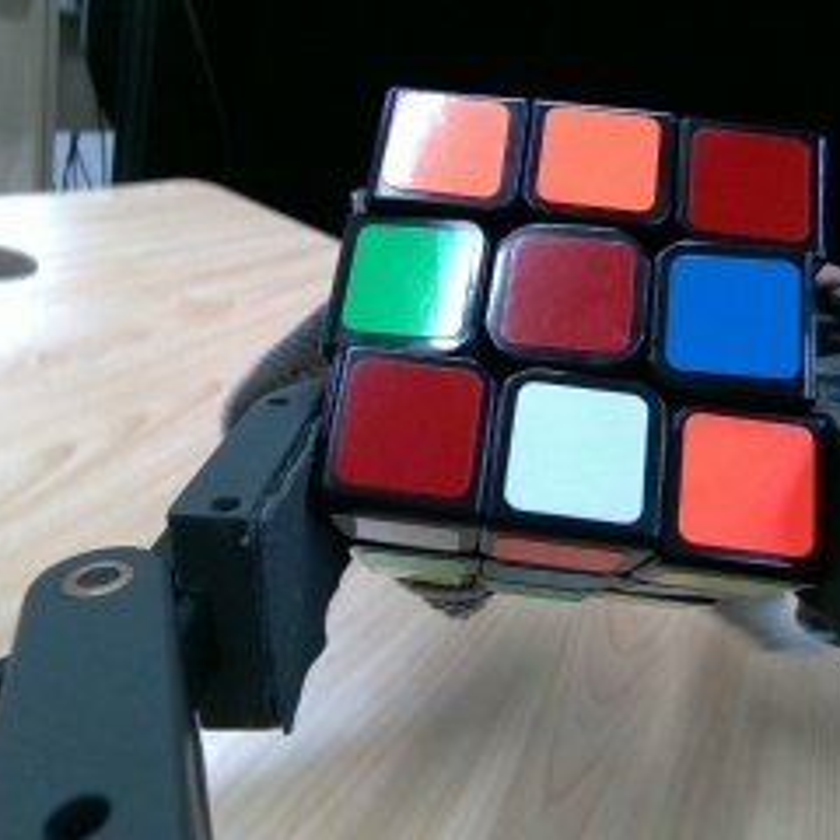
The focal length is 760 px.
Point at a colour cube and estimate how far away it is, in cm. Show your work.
Location: (572, 428)
Edges: (327, 332), (812, 368)
Size in the image = √((812 − 327)² + (368 − 332)²) = 486 px
Real size ≈ 5.8 cm
Distance = focal length × real size ÷ size in the image = 760 × 5.8 ÷ 486 = 9.1 cm
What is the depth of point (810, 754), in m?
0.272
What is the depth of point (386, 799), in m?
0.211
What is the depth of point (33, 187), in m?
1.691
